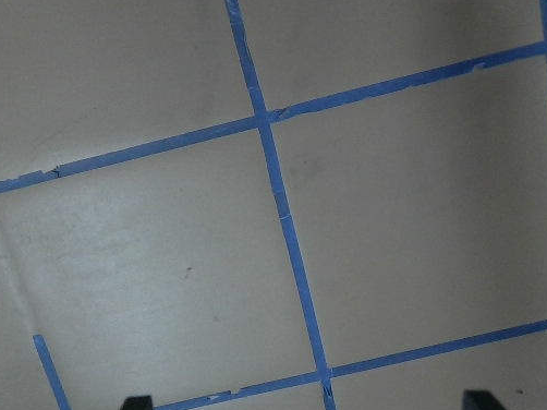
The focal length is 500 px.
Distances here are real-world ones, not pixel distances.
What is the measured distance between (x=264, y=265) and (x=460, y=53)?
23.6 centimetres

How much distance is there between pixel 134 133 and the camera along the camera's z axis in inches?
16.36

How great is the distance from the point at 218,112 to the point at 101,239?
0.488 ft

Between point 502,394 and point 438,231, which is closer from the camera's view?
point 438,231

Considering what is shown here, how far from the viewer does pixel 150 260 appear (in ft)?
1.439

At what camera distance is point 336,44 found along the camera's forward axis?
1.320 feet

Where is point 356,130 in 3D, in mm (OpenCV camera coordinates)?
(69, -61, 417)

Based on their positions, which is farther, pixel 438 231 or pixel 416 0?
pixel 438 231

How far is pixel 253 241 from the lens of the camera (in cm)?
43.6

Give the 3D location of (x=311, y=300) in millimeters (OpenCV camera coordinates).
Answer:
(33, 85, 447)

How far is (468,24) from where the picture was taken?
400 mm

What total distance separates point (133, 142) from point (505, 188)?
0.314 metres

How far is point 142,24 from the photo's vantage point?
398mm

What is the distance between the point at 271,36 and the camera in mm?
401

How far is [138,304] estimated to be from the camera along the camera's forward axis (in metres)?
0.447

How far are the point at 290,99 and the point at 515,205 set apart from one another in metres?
0.212

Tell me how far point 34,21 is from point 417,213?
1.140ft

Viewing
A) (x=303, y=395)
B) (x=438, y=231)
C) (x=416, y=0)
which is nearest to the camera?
(x=416, y=0)

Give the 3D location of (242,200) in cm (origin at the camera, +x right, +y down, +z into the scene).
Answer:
(-2.6, -0.4, 42.8)

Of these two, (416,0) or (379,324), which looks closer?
(416,0)

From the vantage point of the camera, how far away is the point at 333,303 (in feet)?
1.470

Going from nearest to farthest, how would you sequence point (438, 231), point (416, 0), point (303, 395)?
point (416, 0) < point (438, 231) < point (303, 395)

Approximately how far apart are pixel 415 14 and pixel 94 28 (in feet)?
0.827
